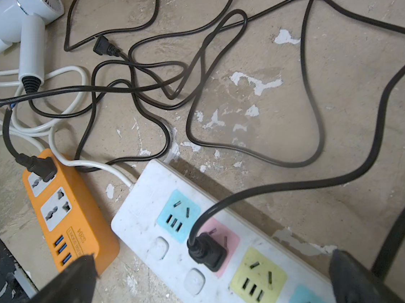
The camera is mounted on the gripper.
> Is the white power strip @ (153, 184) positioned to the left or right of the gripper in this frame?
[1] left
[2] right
[1] left
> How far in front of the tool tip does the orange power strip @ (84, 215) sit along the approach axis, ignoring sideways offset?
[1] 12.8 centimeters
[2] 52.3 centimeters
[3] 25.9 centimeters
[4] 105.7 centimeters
[1] 12.8 centimeters
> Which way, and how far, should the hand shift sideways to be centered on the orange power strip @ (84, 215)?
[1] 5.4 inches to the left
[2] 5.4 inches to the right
[1] 5.4 inches to the left
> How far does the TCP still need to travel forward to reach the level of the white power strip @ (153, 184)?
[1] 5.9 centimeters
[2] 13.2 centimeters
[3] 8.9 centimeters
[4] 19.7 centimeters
[2] 13.2 centimeters
